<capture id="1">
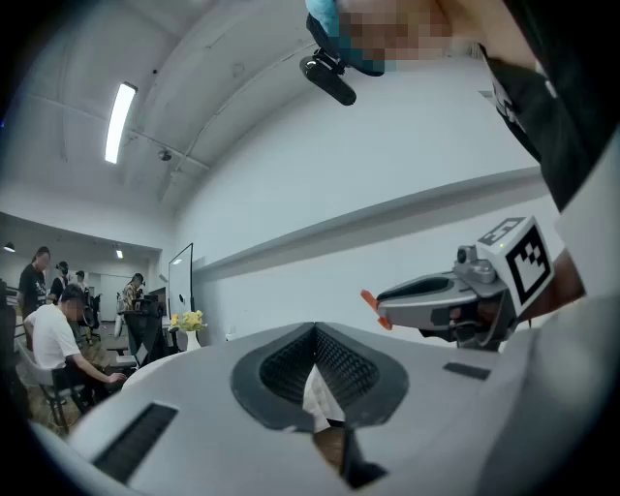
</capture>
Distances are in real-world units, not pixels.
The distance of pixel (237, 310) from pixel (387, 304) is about fifty-eight inches.
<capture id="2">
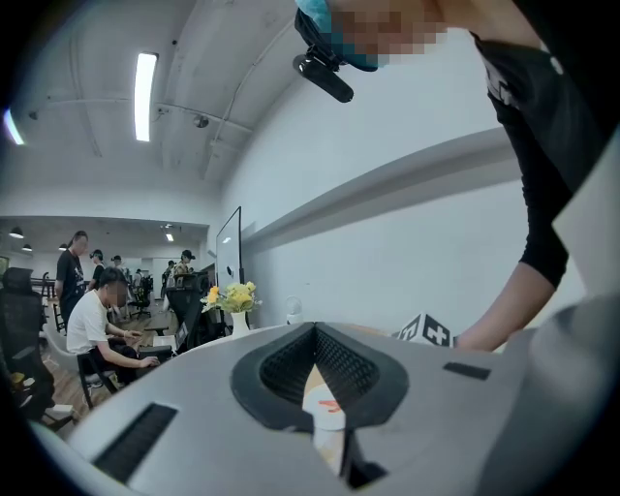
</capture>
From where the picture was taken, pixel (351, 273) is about thirty-two inches away.
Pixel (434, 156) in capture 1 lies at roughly twenty-two inches from the camera.
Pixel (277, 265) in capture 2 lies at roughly fifty-three inches from the camera.
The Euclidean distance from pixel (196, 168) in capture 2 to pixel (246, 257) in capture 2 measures ninety inches.
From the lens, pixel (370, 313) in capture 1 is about twenty-nine inches away.
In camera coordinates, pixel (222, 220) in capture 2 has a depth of ninety-four inches.
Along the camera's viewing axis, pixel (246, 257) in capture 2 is seventy-four inches out.
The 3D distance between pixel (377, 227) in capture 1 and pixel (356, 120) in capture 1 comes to thirty inches.
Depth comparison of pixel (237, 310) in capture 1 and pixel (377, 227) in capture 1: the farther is pixel (237, 310) in capture 1.
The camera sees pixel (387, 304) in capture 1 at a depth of six inches.
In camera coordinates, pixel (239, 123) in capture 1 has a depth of fifty-four inches.
